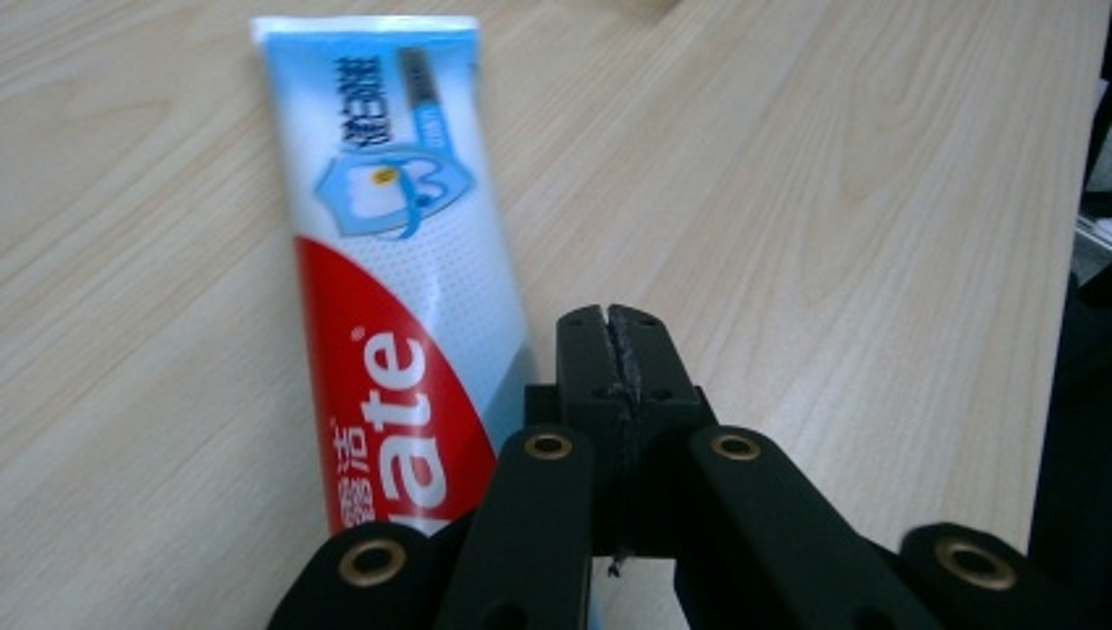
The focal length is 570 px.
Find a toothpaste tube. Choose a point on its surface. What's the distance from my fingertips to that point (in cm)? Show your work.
Where the fingertips would meet: pixel (607, 347), depth ~ 11.2 cm
Toothpaste tube: pixel (415, 316), depth ~ 10.4 cm
Forward = object depth - fingertip depth = 10.4 - 11.2 = -0.8 cm
Right of the fingertips ~ -3.6 cm
Down from the fingertips ~ -0.6 cm
Total distance = sqrt(forward**2 + right**2 + down**2) = sqrt((-0.8)**2 + (-3.6)**2 + (-0.6)**2) = 3.7 cm
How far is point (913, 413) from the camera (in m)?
0.142
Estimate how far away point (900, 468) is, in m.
0.135
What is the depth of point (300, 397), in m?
0.120
